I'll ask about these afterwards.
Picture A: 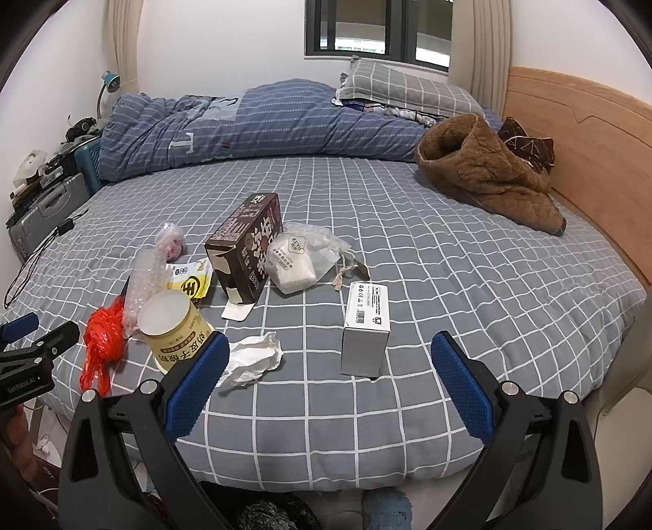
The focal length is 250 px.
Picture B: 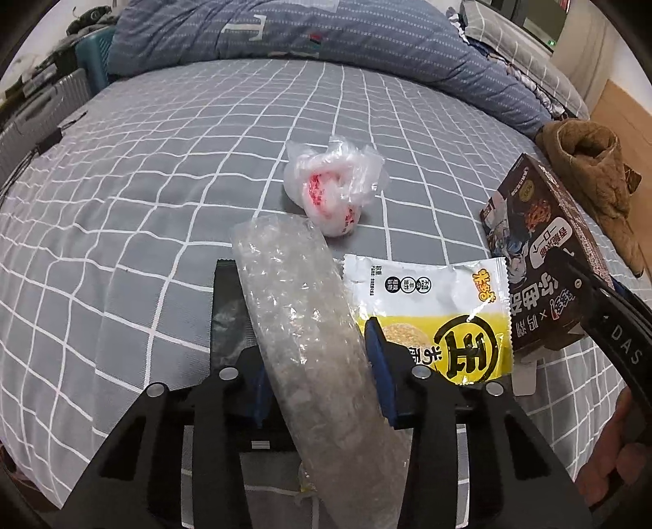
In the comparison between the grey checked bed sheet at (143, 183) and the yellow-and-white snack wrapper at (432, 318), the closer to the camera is the yellow-and-white snack wrapper.
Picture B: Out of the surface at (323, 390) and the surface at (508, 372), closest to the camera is the surface at (323, 390).
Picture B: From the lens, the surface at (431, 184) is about 238 mm away.
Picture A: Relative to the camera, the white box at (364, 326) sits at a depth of 207 mm.
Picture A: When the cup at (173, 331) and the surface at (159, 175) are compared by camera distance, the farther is the surface at (159, 175).
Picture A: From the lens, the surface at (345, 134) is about 819 mm away.
